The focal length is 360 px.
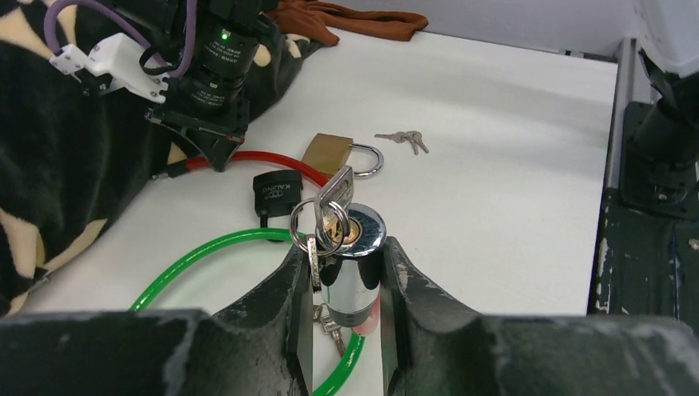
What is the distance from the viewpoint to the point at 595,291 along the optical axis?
1.071 feet

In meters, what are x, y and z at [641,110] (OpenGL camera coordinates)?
(0.384, 0.119, -0.472)

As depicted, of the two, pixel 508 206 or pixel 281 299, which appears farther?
pixel 508 206

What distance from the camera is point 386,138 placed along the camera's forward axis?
48.4cm

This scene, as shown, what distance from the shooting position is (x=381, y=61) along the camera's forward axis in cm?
61.6

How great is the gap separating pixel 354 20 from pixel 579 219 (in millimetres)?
557

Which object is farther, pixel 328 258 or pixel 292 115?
pixel 292 115

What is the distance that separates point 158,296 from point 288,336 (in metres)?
0.35

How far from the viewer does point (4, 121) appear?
0.31 m

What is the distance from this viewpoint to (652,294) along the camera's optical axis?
31.9 centimetres

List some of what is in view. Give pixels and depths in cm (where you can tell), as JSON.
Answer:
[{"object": "key", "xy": [336, 191], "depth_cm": 12.1}, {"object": "chrome lock cylinder", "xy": [360, 280], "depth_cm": 12.8}, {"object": "brass padlock", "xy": [330, 153], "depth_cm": 45.7}, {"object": "green cable", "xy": [206, 252]}]

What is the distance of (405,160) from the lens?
45.5 cm

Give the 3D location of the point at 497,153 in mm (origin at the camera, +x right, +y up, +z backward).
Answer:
(181, 59, -453)

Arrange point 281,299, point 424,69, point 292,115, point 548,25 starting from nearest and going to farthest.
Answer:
point 281,299 → point 292,115 → point 424,69 → point 548,25

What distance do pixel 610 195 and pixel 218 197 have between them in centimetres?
45.5

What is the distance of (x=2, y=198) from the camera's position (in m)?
0.31

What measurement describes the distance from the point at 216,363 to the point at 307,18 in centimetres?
69.6

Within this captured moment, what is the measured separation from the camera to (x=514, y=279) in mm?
340
